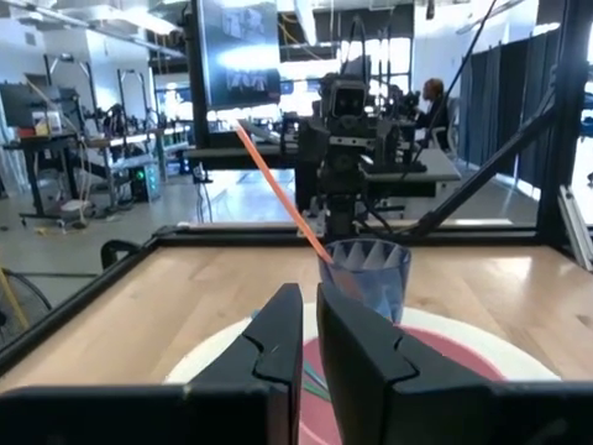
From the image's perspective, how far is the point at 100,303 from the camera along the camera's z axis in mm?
552

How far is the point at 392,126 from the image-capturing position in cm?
56.0

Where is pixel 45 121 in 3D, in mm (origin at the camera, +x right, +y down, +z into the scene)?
(-2732, -1096, 4147)

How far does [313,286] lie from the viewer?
0.594 meters

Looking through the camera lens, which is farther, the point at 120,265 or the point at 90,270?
the point at 90,270

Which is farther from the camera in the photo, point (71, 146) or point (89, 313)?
point (71, 146)

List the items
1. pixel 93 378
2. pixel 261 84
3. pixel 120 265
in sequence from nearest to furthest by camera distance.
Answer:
pixel 93 378 → pixel 120 265 → pixel 261 84

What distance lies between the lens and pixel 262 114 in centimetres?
150.1

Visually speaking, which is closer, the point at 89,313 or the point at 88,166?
the point at 89,313

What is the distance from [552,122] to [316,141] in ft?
1.341

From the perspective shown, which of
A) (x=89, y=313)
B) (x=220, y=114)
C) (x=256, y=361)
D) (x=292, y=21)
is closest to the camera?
(x=256, y=361)

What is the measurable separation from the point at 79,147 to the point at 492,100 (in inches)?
178.85

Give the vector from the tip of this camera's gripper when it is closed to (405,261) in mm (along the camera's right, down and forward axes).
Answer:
(99, 16, 272)

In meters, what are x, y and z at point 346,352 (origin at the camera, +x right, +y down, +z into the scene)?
(0.010, 0.026, 0.079)

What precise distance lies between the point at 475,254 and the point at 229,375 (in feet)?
2.338

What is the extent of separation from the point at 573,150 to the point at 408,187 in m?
0.434

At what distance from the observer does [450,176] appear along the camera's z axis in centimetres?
106.8

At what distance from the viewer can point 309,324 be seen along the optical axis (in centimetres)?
48.4

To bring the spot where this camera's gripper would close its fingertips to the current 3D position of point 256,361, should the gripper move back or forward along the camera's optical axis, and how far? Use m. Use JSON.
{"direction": "back", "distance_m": 0.046}

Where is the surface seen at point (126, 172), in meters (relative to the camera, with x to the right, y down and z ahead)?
(-2.218, -0.652, 5.073)

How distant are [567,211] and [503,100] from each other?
12.861 feet

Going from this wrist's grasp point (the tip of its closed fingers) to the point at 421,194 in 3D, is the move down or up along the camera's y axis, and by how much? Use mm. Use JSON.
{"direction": "up", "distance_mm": 95}

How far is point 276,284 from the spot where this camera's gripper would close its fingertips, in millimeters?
495

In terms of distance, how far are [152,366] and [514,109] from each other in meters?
4.388

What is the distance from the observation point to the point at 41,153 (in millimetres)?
4613

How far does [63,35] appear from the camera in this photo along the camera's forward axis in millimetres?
4960

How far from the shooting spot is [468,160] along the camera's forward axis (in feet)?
15.031
